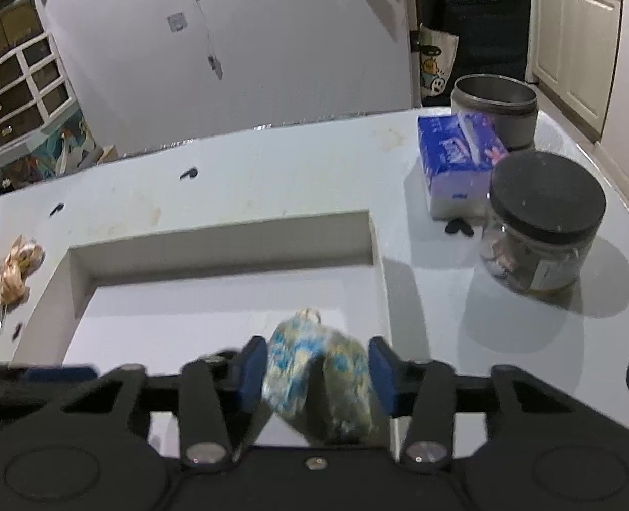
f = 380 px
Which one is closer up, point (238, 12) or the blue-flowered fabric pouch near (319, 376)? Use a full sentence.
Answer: Between point (238, 12) and the blue-flowered fabric pouch near (319, 376), the one closer to the camera is the blue-flowered fabric pouch near (319, 376).
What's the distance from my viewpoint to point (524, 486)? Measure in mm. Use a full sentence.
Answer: The distance between the camera and point (524, 486) comes out to 42 mm.
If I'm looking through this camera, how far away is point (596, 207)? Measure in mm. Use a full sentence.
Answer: From the lens, point (596, 207) is about 219 mm away.
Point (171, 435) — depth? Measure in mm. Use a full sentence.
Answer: Relative to the camera, point (171, 435) sits at a depth of 241 mm.
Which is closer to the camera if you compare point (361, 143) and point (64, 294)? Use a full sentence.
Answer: Between point (361, 143) and point (64, 294), the one that comes first in depth is point (64, 294).
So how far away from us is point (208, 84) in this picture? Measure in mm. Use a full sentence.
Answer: From the lens, point (208, 84) is about 1075 mm away.
